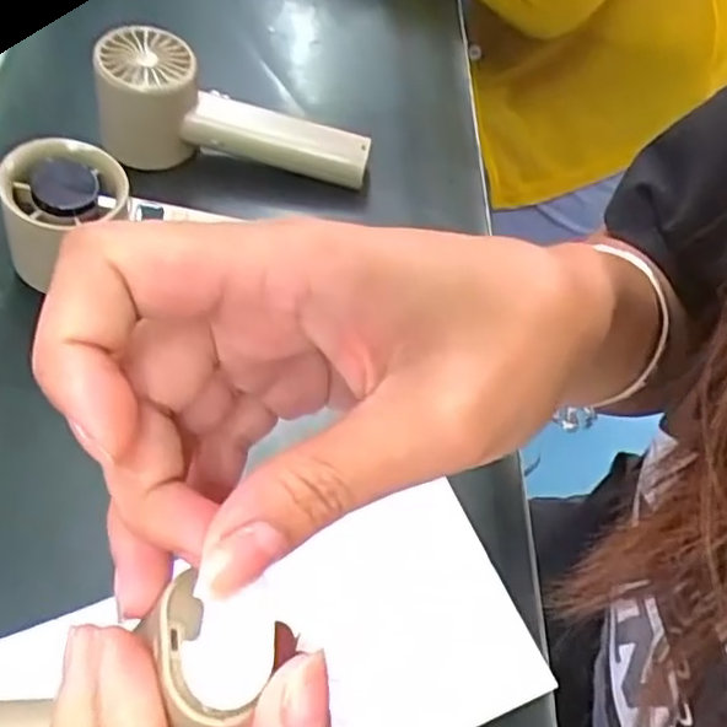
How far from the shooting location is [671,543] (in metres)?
0.222

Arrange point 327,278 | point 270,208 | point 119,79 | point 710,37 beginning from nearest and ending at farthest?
point 327,278 → point 119,79 → point 270,208 → point 710,37

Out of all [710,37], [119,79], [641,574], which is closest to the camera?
[641,574]

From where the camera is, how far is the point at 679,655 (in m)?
0.228

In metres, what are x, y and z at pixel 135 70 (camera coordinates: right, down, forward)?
(-0.124, -0.159, 0.413)

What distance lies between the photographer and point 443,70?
1.799 ft

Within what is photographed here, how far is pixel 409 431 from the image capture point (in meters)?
0.153

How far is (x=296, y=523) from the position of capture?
15.6 cm

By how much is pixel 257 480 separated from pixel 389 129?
374 mm

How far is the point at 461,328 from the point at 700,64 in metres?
0.671

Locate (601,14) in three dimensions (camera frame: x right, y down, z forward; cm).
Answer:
(18.4, -27.1, 59.0)

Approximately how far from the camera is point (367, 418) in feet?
0.516

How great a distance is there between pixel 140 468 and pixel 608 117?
27.55 inches

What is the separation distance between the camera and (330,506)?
6.15 inches

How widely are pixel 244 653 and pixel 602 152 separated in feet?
2.437

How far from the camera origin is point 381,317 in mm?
153

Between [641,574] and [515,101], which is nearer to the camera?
[641,574]

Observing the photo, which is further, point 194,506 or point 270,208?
point 270,208

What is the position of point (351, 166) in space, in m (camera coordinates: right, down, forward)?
(-0.007, -0.114, 0.442)

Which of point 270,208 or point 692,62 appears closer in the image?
point 270,208

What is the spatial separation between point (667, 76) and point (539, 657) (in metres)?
0.584

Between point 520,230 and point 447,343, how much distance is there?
0.633 metres

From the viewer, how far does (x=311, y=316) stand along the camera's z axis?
0.491 ft
